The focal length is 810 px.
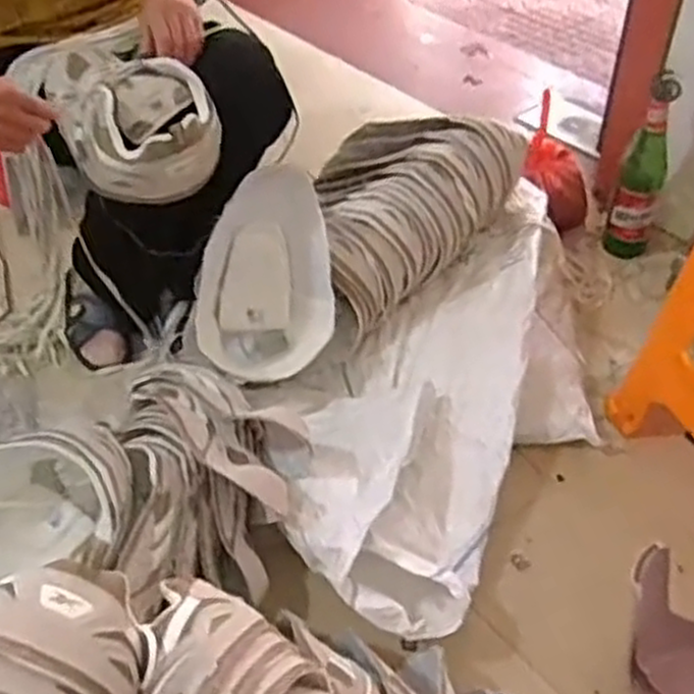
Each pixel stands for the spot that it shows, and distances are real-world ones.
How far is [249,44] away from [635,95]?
68.1 centimetres

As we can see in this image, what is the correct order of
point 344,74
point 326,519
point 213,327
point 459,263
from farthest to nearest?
1. point 344,74
2. point 459,263
3. point 213,327
4. point 326,519

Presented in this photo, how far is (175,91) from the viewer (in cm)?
93.8

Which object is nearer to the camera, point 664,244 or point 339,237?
point 339,237

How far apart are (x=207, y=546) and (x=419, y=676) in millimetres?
267

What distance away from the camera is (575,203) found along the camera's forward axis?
4.623 feet

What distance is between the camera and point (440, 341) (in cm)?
109.4

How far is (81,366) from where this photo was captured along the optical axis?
1213mm

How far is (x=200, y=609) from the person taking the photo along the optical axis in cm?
60.5

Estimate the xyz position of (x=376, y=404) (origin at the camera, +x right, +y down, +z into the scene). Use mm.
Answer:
(38, 74, 1040)

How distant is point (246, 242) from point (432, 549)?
446mm

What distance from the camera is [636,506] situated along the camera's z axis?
1027mm

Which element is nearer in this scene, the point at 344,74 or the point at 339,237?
the point at 339,237

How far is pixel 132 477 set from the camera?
2.889 ft

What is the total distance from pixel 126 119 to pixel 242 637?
0.616 meters

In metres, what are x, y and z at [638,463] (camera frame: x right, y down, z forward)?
(0.386, 0.154, 1.063)

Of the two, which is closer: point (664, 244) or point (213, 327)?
point (213, 327)

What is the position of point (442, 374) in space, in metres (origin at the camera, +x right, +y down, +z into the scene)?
(0.126, 0.036, 1.062)

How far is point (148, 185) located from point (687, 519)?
0.774 m

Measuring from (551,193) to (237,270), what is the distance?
24.40 inches

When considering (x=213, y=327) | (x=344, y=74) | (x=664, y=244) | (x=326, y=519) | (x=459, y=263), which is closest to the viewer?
(x=326, y=519)

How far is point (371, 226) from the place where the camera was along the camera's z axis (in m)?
1.044

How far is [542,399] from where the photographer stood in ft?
3.521
